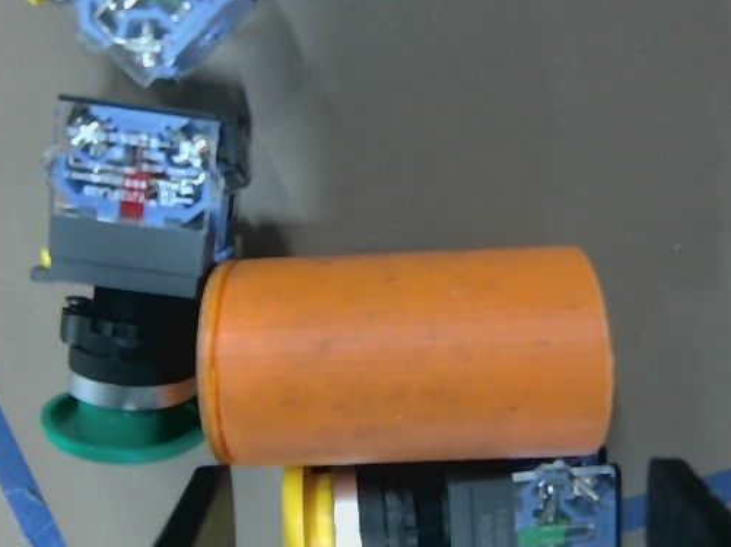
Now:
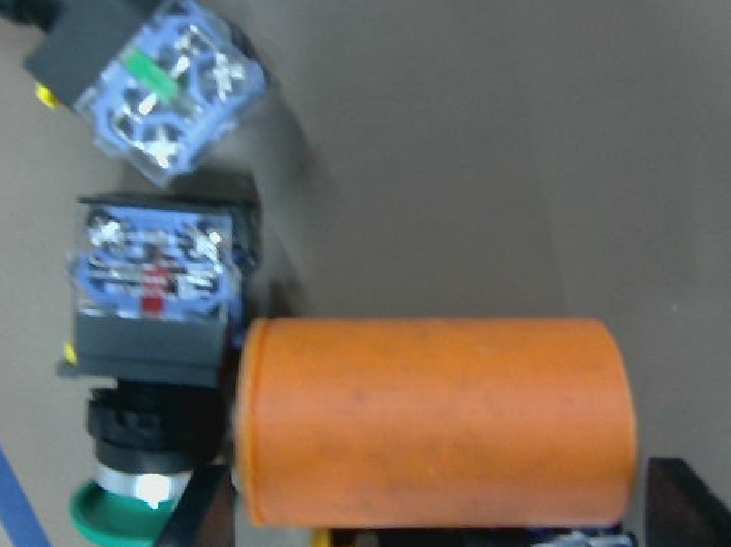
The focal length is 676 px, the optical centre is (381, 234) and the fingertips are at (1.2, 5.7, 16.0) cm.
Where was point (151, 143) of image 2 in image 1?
[135, 40]
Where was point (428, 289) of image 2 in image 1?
[424, 218]
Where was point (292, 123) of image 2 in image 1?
[288, 35]
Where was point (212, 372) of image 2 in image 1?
[191, 283]
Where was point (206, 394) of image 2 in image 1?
[185, 304]
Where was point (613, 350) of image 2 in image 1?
[594, 288]
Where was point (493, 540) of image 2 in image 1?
[472, 469]
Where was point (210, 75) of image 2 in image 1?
out of view
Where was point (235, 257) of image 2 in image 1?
[221, 168]
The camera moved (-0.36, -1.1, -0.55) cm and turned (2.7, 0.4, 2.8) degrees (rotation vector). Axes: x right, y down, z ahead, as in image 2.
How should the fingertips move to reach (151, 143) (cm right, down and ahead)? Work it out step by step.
Match in image 1: (135, 40)
Lens distortion: small
Corrected for the turn = (135, 40) rotated by (-2.7, -0.4, -2.8) degrees = (124, 86)
Shift in y = 86 - 143 = -57 px
Pixels from centre = 86 - 234 = -148 px
Depth = (focal length * move down - pixels from centre * move ahead) / shift = (676 * (-1.1) - (-148) * (-0.55)) / (-57) = (-743.6 - 81.4) / (-57) = -825 / (-57) = 14.5 cm
Right of the camera = (x - centre x) * depth / focal length = (151 - 381) * 14.5 / 676 = -4.9 cm
Down from the camera = (y - centre y) * depth / focal length = (143 - 234) * 14.5 / 676 = -2.0 cm
Offset = (right, down, depth) - fingertips = (-4.9, -2.0, 14.5) - (1.2, 5.7, 16.0) = (-6.1, -7.7, -1.5) cm
Between the fingers? no
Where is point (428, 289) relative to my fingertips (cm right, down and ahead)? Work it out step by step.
Match in image 1: (424, 218)
Lens distortion: small
Corrected for the turn = (424, 218) rotated by (-2.7, -0.4, -2.8) degrees = (419, 248)
Shift in y = 248 - 289 = -41 px
Pixels from centre = 248 - 234 = 14 px
Depth = (focal length * move down - pixels from centre * move ahead) / shift = (676 * (-1.1) - 14 * (-0.55)) / (-41) = (-743.6 - (-7.7)) / (-41) = -735.9 / (-41) = 17.9 cm
Right of the camera = (x - centre x) * depth / focal length = (428 - 381) * 17.9 / 676 = 1.2 cm
Down from the camera = (y - centre y) * depth / focal length = (289 - 234) * 17.9 / 676 = 1.5 cm
Offset = (right, down, depth) - fingertips = (1.2, 1.5, 17.9) - (1.2, 5.7, 16.0) = (0.0, -4.2, 1.9) cm
Between the fingers? no
